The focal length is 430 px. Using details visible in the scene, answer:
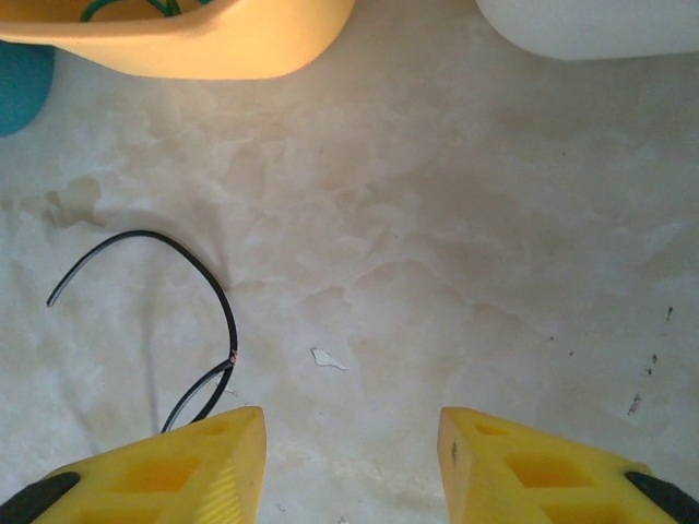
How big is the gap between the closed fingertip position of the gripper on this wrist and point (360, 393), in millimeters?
84

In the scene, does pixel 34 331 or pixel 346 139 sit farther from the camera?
pixel 34 331

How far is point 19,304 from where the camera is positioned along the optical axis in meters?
0.241

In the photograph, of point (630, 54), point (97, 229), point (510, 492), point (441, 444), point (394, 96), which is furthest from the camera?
point (97, 229)

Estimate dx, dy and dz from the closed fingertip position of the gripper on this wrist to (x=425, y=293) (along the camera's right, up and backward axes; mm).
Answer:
(29, 25, -74)

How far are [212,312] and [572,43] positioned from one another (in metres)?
0.174

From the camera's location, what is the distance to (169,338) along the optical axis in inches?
8.14

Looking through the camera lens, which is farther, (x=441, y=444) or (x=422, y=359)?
(x=422, y=359)

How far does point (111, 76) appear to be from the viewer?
0.219 m

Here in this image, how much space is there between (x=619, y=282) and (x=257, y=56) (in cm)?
15.0

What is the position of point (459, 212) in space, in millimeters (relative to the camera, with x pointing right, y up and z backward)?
(42, 21, -163)

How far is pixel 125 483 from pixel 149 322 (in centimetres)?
16.1

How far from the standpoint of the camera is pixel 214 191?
19.9cm

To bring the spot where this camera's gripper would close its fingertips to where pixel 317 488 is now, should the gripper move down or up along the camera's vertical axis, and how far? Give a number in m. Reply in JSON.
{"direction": "down", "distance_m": 0.059}

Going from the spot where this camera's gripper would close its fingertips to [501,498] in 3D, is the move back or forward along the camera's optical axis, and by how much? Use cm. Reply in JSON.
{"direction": "back", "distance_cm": 3.3}

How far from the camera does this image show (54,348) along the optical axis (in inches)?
9.13

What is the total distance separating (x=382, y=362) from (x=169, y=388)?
0.108m

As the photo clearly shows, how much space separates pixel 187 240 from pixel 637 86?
0.626ft

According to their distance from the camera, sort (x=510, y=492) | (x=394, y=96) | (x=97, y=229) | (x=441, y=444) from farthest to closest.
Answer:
(x=97, y=229) > (x=394, y=96) > (x=441, y=444) > (x=510, y=492)

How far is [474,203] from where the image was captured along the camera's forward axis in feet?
0.529

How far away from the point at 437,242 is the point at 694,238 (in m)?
0.083

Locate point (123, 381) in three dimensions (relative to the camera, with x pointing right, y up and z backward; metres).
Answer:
(-0.114, -0.058, -0.216)

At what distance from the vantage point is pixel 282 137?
7.37 inches

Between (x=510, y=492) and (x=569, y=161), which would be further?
(x=569, y=161)

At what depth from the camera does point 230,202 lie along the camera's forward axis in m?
0.196

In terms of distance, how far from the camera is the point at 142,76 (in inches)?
8.37

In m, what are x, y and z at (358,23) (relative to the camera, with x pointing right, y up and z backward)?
(0.004, 0.100, -0.176)
